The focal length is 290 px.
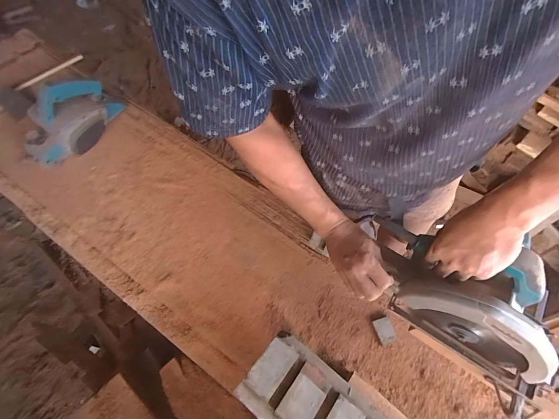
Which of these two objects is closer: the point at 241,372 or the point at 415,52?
the point at 415,52

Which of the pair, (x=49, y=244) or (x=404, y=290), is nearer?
(x=404, y=290)

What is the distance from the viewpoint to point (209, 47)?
0.24m

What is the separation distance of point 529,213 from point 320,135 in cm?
27.1

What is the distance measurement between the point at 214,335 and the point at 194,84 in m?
0.49

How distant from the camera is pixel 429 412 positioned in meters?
0.56

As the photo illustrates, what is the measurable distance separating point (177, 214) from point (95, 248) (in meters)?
0.21

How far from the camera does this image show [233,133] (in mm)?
395

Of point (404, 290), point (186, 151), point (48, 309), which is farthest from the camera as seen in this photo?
point (48, 309)

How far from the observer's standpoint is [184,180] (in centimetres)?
75.3

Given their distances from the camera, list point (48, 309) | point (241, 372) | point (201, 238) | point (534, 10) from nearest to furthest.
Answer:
point (534, 10), point (241, 372), point (201, 238), point (48, 309)

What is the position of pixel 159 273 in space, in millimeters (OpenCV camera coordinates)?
(-268, 144, 643)

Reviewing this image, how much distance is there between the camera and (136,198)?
2.372 ft

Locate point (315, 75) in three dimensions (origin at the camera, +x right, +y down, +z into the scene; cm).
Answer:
(3.0, -11.3, 24.3)

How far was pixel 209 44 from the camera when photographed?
0.785 feet

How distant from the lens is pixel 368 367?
58.0 centimetres

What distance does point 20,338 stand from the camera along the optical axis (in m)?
1.30

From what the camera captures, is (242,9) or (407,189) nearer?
(242,9)

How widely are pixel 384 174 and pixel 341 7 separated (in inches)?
10.49

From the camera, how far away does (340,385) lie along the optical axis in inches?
19.30

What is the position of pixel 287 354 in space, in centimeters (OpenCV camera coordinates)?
(1.2, 24.9, 50.1)

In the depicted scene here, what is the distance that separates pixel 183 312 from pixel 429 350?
0.52 m

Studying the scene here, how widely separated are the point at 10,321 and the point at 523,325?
189.2 cm
